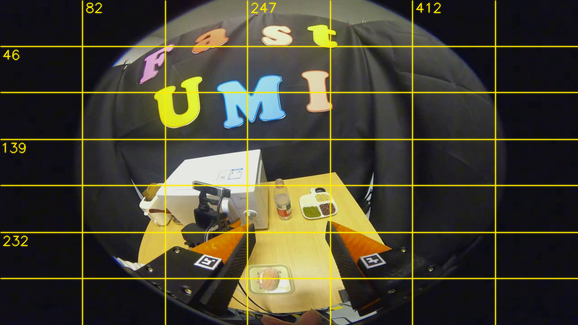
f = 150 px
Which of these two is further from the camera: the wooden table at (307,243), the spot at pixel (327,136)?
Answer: The spot at pixel (327,136) is the more distant one.
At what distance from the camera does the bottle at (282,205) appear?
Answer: The depth is 504 millimetres.
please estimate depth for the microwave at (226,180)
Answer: Approximately 429 millimetres.
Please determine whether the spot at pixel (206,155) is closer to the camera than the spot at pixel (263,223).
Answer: no
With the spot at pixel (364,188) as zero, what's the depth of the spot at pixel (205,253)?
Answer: Close to -869 millimetres.
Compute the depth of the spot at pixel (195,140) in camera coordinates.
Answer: 690 millimetres, roughly.
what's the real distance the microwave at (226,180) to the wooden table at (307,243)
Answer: That's roughly 375 millimetres.
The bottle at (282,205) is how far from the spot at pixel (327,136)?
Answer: Somewhere around 528 millimetres.
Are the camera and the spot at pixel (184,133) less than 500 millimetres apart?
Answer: no
